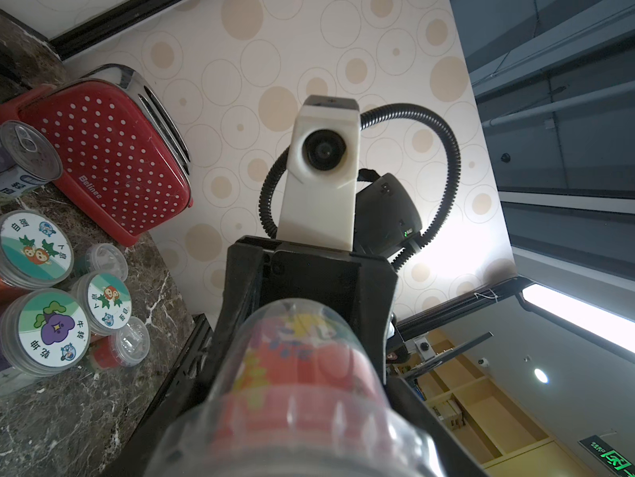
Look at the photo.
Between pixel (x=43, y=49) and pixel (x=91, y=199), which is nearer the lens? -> pixel (x=91, y=199)
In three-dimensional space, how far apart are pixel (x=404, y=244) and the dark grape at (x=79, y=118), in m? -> Not in view.
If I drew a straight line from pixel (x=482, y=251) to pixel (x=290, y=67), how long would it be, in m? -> 0.722
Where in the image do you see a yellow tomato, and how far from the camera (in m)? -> No yellow tomato in view.
